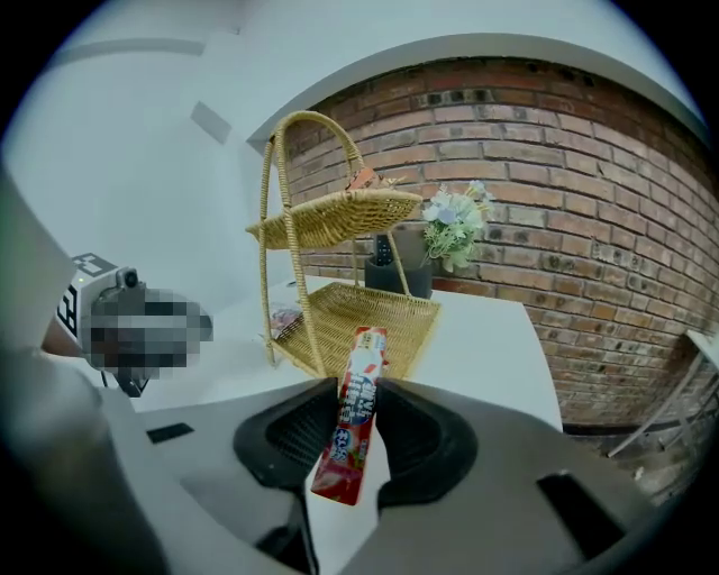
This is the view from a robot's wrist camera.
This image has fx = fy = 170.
- Pick the farther one: the red stick-shaped snack packet @ 361,365 or pixel 431,298. Reply in plain English.
- Pixel 431,298 is further away.
- Can you tell me which is farther away, pixel 243,328 or pixel 212,286? Reply in plain English.
- The more distant is pixel 212,286.
- How far back from the lens is pixel 364,423? Roughly is fine. Reply in plain English.
- Roughly 10 cm.
- Please estimate how far pixel 431,298 lies from the red stick-shaped snack packet @ 361,365. Roughly is fine. Reply in plain English.
- My estimate is 35 cm.
